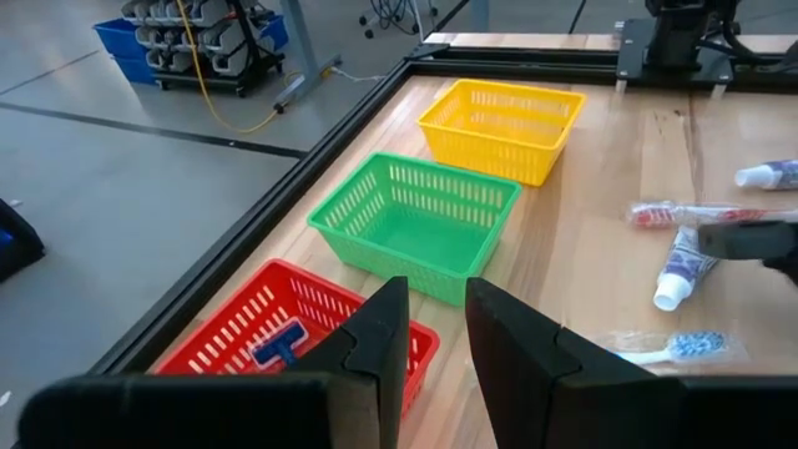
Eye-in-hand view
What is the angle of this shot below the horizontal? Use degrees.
Approximately 43 deg
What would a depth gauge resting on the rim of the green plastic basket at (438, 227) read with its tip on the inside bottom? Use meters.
Approximately 0.055 m
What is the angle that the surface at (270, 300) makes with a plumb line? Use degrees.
Approximately 18 deg
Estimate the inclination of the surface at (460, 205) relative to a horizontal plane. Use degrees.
Approximately 76 deg
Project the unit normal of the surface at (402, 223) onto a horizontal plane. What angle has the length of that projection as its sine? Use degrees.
Approximately 2 deg
